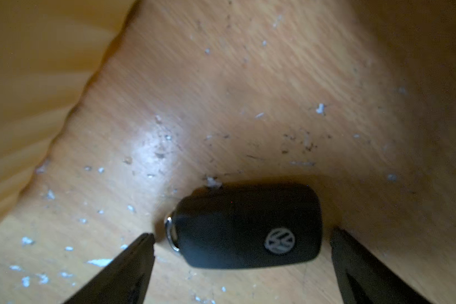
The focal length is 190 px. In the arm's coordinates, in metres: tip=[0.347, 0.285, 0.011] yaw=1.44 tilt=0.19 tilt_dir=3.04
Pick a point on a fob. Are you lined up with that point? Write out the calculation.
Fob: pixel (248, 226)
Spot straight below the gripper: (239, 241)
Offset right in the picture ≈ 0.004 m
Offset up in the picture ≈ 0.020 m
Picture right, in the arm's axes = (cos(yaw), sin(yaw)) = (cos(1.44), sin(1.44)) = (0.130, 0.991)
Picture up, in the arm's axes = (-sin(yaw), cos(yaw)) = (-0.991, 0.130)
Move = offset right × picture right + offset up × picture up = 0.004 × (0.130, 0.991) + 0.020 × (-0.991, 0.130) = (-0.019, 0.007) m
Goal = tip + move = (0.347, 0.285) + (-0.019, 0.007) = (0.328, 0.292) m
Length of the move = √((-0.019)² + 0.007²) = 0.02025 m
Lined up (within 0.02 m)? 0.02025 ≥ 0.02, so no
